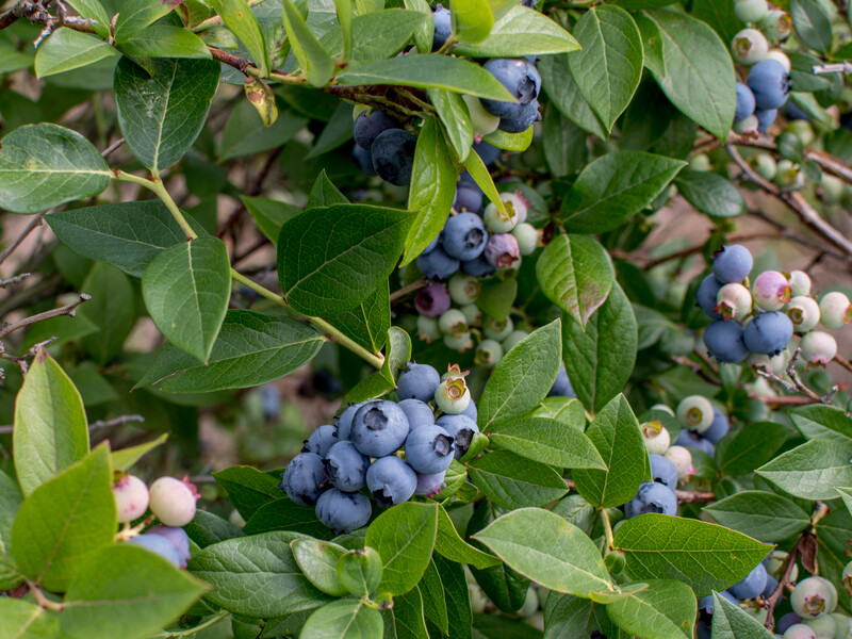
By my estimate, the single blueberry at (379, 428) is 25 centimetres from the camera.
At its longest, the cluster of blueberries at (382, 446) measures roughly 5 centimetres.
Physically, the green leaf at (236, 355) is about 5 centimetres in length.
